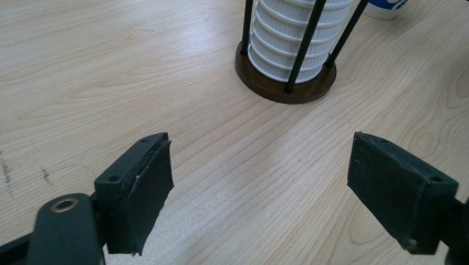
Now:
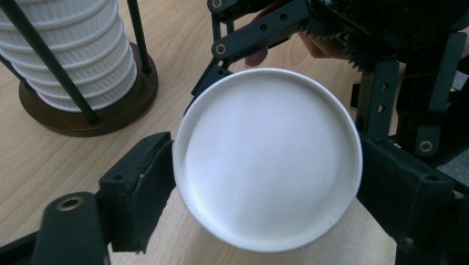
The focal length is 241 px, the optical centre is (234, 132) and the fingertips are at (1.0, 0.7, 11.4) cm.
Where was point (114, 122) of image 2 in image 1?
[302, 96]
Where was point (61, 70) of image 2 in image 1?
[308, 40]
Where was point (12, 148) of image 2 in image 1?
[224, 93]
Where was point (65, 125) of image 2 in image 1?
[266, 86]
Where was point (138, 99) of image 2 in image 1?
[321, 85]
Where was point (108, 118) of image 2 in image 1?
[298, 92]
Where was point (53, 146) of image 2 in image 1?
[251, 100]
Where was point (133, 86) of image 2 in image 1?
[318, 74]
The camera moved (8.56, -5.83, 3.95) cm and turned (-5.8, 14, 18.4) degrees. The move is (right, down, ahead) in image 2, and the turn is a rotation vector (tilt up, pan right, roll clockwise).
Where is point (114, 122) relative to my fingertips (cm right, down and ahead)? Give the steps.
Same point in image 1: (302, 96)
Lens distortion: small
Corrected for the turn = (302, 96) rotated by (5.8, -14, -18.4) degrees = (225, 62)
Parallax in x = 225 − 114 = 111 px
Pixels from centre = 225 − 234 = -9 px
Depth = (focal length × move right − pixels from centre × move ahead) ÷ parallax = (241 × 8.56 − (-9) × 3.95) ÷ 111 = (2062.96 − (-35.55)) ÷ 111 = 2098.51 ÷ 111 = 18.9 cm
Right of the camera = (x − centre x) × depth ÷ focal length = (114 − 234) × 18.9 ÷ 241 = -9.4 cm
Down from the camera = (y − centre y) × depth ÷ focal length = (122 − 132) × 18.9 ÷ 241 = -0.8 cm
From the fingertips = (right, down, depth) − fingertips = (-9.4, -0.8, 18.9) − (1.0, 0.7, 11.4) = (-10.4, -1.5, 7.5) cm
Between the fingers? no
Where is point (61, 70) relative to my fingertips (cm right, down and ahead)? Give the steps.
Same point in image 1: (308, 40)
Lens distortion: small
Corrected for the turn = (308, 40) rotated by (5.8, -14, -18.4) degrees = (213, 4)
Parallax in x = 213 − 61 = 152 px
Pixels from centre = 213 − 234 = -21 px
Depth = (focal length × move right − pixels from centre × move ahead) ÷ parallax = (241 × 8.56 − (-21) × 3.95) ÷ 152 = (2062.96 − (-82.95)) ÷ 152 = 2145.91 ÷ 152 = 14.1 cm
Right of the camera ≈ -10.3 cm
Down from the camera ≈ -3.7 cm
From the fingertips = (right, down, depth) − fingertips = (-10.3, -3.7, 14.1) − (1.0, 0.7, 11.4) = (-11.3, -4.4, 2.7) cm
Between the fingers? no
